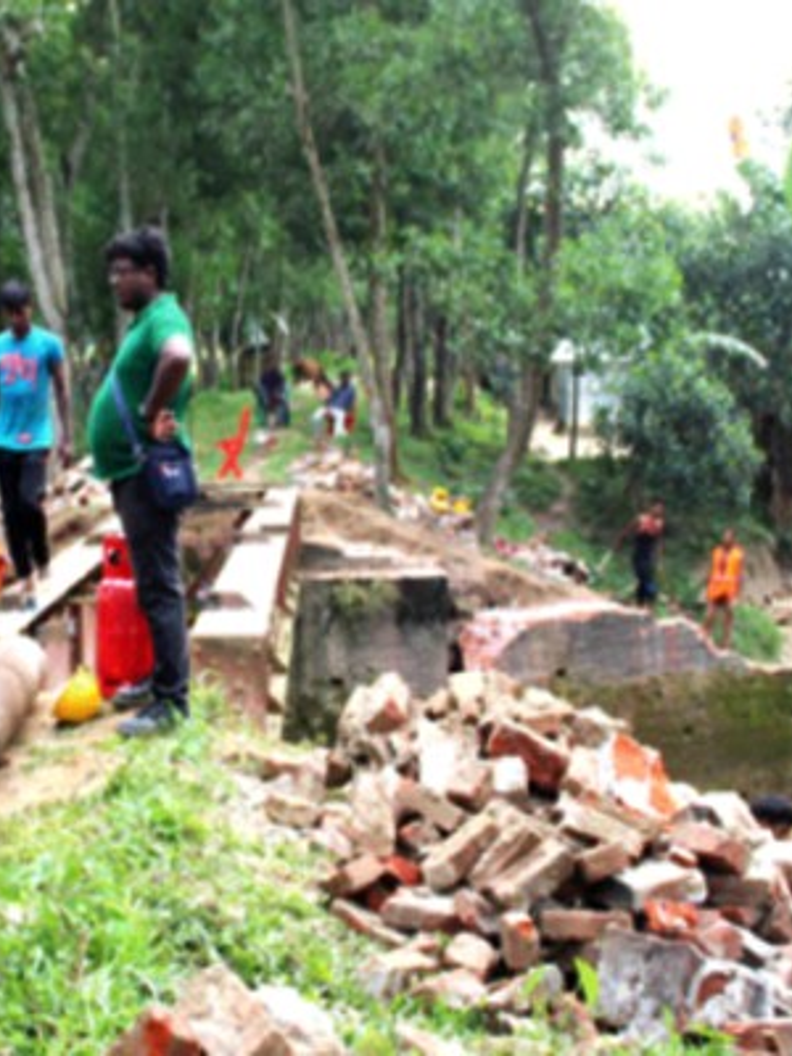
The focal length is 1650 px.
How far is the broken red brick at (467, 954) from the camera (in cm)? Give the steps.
Edges: (445, 944), (498, 963)
Actual size ≈ 16.7 cm
Apparent size = sqrt((498 - 445)^2 + (963 - 944)^2) = 56 px
Distance from the camera = focal length * actual size / apparent size = 1650 * 16.7 / 56 = 492.1 cm
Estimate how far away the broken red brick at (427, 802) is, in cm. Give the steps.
Edges: (398, 787), (464, 819)
Actual size ≈ 25.7 cm
Apparent size = sqrt((464 - 398)^2 + (819 - 787)^2) = 73 px
Distance from the camera = focal length * actual size / apparent size = 1650 * 25.7 / 73 = 580.9 cm
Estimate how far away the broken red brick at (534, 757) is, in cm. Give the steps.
Edges: (489, 726), (563, 781)
Actual size ≈ 34.5 cm
Apparent size = sqrt((563 - 489)^2 + (781 - 726)^2) = 92 px
Distance from the camera = focal length * actual size / apparent size = 1650 * 34.5 / 92 = 618.8 cm
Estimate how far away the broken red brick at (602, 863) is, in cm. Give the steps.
Edges: (578, 873), (631, 851)
Actual size ≈ 18.2 cm
Apparent size = sqrt((631 - 578)^2 + (873 - 851)^2) = 57 px
Distance from the camera = focal length * actual size / apparent size = 1650 * 18.2 / 57 = 526.8 cm
